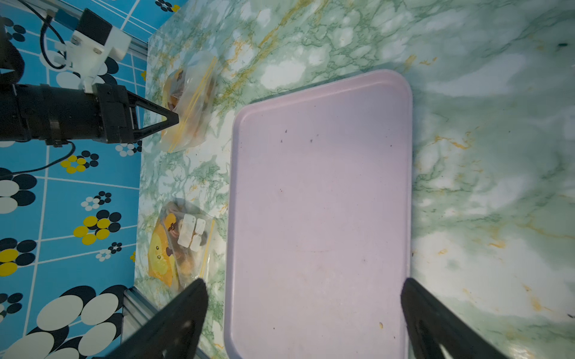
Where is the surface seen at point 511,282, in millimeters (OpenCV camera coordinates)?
(164, 77, 154)

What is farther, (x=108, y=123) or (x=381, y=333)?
(x=108, y=123)

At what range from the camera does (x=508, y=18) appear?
6.44 inches

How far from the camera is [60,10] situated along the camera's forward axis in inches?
19.34

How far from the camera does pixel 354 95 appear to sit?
0.23m

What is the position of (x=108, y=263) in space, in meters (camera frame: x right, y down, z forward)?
(-0.574, 0.246, 0.603)

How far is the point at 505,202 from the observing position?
0.519ft

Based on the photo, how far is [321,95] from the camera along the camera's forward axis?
252 millimetres

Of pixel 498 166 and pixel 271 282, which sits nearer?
pixel 498 166

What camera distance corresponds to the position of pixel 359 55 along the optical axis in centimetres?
23.1

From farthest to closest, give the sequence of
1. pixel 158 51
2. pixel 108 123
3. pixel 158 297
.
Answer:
1. pixel 158 51
2. pixel 158 297
3. pixel 108 123

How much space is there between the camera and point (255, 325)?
0.962ft

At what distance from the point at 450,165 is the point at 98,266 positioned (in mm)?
866

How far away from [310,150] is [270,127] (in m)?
0.08

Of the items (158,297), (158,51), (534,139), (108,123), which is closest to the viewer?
(534,139)

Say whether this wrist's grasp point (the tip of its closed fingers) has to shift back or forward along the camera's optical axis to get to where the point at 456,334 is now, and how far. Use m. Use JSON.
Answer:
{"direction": "back", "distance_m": 0.034}

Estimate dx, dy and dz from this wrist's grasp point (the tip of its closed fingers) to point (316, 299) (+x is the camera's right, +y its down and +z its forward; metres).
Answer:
(0.021, 0.088, 0.146)

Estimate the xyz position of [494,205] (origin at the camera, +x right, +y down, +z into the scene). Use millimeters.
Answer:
(158, 22, 162)

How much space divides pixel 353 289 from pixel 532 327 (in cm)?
13.3

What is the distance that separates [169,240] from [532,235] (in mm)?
509

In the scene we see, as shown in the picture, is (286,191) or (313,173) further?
(286,191)

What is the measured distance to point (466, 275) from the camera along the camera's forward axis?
0.17 metres

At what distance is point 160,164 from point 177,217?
0.18 meters

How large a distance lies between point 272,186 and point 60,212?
0.64 metres

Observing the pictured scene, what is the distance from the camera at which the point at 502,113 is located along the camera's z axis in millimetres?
162

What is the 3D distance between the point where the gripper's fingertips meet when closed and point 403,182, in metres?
0.15

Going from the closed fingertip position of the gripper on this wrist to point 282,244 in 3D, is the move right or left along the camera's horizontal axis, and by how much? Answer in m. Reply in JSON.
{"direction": "left", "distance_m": 0.022}
